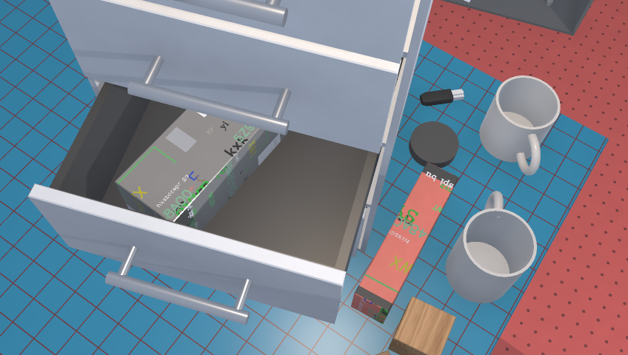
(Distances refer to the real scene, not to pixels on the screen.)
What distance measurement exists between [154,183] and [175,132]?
0.053 meters

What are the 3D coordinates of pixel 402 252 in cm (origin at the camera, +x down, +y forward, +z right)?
(8.0, 71.2, 9.4)

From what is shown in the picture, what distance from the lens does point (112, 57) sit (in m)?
0.527

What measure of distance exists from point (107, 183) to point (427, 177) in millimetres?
344

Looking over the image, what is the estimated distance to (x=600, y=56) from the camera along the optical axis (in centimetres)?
198.5

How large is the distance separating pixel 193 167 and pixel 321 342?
250mm

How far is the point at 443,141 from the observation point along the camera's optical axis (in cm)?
81.6

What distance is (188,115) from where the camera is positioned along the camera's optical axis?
2.017ft

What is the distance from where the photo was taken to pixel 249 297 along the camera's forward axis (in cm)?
59.9

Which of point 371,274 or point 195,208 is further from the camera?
point 371,274

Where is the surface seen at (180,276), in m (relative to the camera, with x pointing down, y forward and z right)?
(0.089, 0.603, -0.120)

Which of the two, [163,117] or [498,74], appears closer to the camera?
[163,117]

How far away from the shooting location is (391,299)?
0.689 m

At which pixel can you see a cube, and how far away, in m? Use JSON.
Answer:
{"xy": [421, 330], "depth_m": 0.675}

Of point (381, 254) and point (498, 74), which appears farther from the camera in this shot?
point (498, 74)

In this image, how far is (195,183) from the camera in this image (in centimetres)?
58.3

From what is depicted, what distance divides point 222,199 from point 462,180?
0.319 m

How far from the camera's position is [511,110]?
0.847 m
